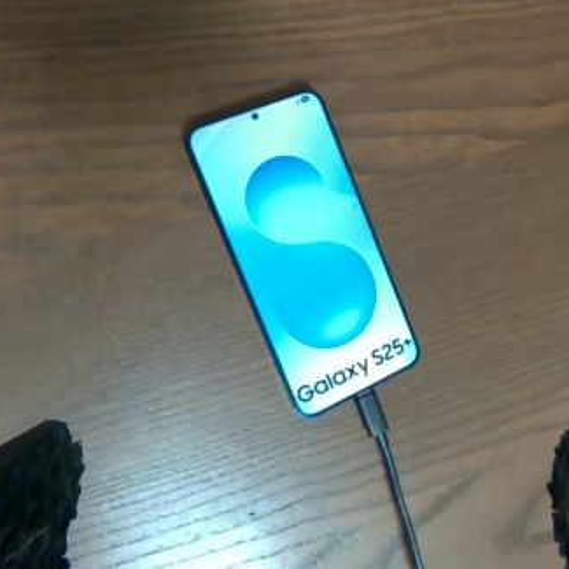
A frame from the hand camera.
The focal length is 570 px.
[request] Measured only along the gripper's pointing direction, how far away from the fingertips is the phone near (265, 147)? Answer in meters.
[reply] 0.211 m.
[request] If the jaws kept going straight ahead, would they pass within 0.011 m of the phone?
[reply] No.
